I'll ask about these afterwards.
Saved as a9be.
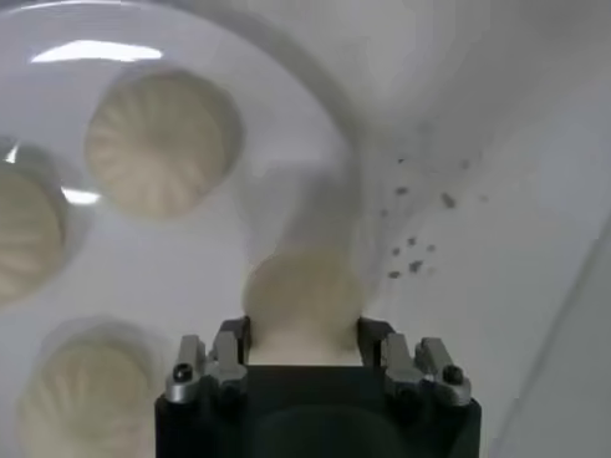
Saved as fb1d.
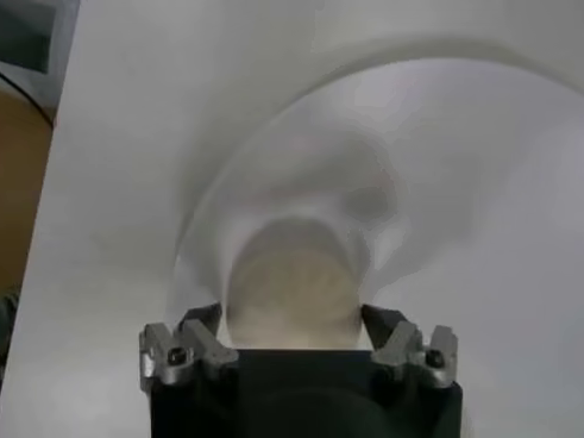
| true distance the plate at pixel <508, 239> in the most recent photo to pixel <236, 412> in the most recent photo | 20.5 cm |
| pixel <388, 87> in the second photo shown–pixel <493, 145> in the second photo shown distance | 7.4 cm |
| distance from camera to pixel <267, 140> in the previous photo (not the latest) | 29.8 cm |
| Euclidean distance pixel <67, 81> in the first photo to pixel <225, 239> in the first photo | 14.6 cm |
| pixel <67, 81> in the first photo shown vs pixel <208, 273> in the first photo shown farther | pixel <208, 273> in the first photo shown |
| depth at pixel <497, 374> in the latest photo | 26.0 cm |
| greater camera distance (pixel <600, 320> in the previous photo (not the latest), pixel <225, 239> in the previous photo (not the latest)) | pixel <600, 320> in the previous photo (not the latest) |
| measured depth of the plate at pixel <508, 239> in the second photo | 25.1 cm |
